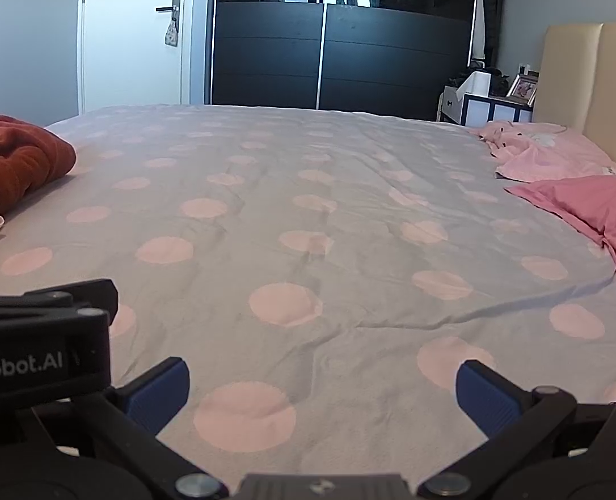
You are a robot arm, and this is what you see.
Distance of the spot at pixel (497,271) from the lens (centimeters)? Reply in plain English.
The depth of the spot at pixel (497,271) is 51.5 cm.

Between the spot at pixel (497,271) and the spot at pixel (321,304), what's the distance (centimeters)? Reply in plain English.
The spot at pixel (321,304) lies at a distance from the spot at pixel (497,271) of about 25.1 cm.

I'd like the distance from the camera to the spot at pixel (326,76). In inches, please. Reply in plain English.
The camera sees the spot at pixel (326,76) at a depth of 97.8 in.

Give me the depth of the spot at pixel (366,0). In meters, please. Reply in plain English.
The depth of the spot at pixel (366,0) is 2.264 m.

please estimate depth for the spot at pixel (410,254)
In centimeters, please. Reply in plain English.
Measured from the camera, the spot at pixel (410,254) is 54.1 cm away.

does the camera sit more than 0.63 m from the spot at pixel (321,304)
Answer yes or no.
No.

